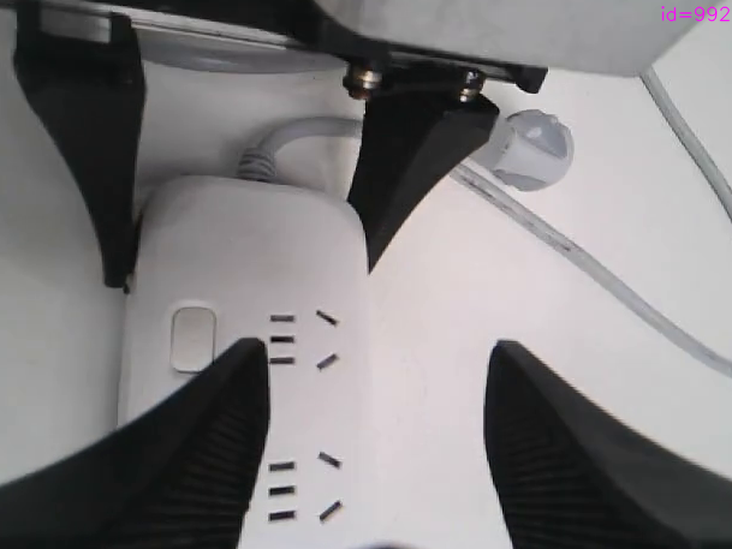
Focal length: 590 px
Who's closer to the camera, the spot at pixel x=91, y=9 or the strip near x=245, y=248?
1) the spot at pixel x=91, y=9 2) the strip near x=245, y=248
1

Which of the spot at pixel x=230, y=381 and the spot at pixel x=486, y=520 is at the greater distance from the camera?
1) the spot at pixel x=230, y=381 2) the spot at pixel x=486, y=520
2

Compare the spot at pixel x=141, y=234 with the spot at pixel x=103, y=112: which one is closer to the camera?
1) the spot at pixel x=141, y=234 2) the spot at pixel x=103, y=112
2

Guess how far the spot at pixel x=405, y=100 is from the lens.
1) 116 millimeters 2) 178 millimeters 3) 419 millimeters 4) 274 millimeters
2

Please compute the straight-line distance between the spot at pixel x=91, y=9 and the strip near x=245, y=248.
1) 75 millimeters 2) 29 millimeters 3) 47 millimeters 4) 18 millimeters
1

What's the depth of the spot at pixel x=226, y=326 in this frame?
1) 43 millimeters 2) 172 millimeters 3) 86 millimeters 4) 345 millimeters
2

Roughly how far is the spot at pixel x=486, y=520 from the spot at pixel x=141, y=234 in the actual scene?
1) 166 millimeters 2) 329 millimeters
1

